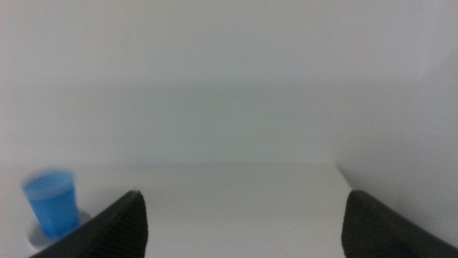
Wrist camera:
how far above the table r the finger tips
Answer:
23.7cm
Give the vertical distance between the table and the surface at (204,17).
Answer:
30.0cm
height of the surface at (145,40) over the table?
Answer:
26.1cm
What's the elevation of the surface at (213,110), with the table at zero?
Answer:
12.6cm
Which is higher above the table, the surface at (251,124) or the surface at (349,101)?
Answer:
the surface at (349,101)
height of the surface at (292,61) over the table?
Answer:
22.0cm
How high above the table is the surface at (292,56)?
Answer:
23.0cm
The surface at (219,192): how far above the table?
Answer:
0.0cm
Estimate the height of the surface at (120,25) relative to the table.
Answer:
28.6cm
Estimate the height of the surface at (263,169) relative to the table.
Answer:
0.0cm
